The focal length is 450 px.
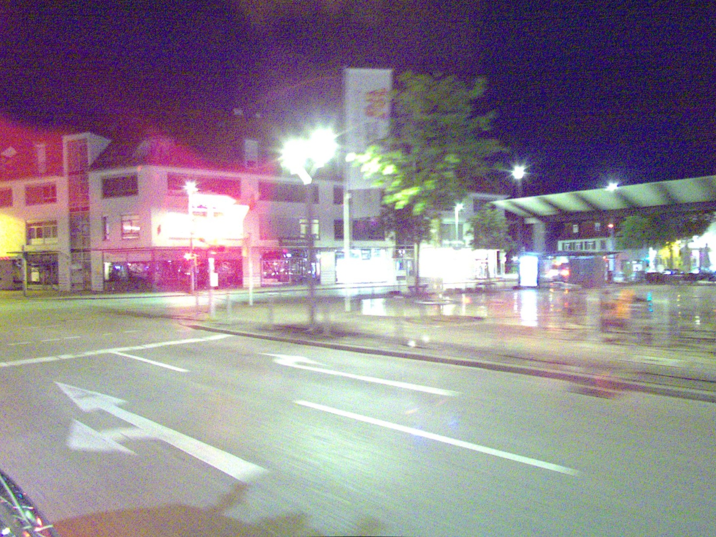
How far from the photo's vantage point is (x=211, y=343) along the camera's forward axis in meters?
10.4

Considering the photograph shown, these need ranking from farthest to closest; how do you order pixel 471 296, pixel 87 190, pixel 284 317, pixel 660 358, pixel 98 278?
pixel 87 190
pixel 98 278
pixel 471 296
pixel 284 317
pixel 660 358

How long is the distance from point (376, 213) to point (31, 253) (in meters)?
36.5

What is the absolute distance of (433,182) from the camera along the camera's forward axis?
10.4 metres

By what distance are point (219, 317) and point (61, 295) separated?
95.8 ft

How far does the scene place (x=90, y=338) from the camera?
1168 centimetres

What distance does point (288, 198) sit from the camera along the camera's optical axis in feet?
139

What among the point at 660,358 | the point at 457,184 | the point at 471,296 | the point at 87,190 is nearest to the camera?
the point at 660,358

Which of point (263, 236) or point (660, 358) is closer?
point (660, 358)

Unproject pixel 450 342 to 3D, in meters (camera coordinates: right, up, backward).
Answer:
(1.83, -1.40, -8.74)

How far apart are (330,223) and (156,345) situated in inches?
1369

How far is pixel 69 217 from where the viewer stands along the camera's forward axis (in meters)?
39.7

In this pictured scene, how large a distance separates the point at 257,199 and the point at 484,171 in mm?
31989

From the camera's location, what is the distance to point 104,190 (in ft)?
126

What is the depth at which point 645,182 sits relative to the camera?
22.3 feet

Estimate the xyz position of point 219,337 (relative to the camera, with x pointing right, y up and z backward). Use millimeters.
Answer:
(-3486, -1674, -11264)

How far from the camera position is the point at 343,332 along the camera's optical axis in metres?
10.6

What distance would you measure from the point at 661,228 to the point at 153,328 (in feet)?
138

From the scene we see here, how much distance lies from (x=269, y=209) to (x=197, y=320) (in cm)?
2662

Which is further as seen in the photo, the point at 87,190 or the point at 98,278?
the point at 87,190

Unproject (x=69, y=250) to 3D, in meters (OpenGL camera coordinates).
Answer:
(-25.52, 1.56, -39.68)

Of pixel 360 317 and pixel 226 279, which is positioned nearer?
pixel 360 317

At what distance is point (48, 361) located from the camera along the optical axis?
8379mm
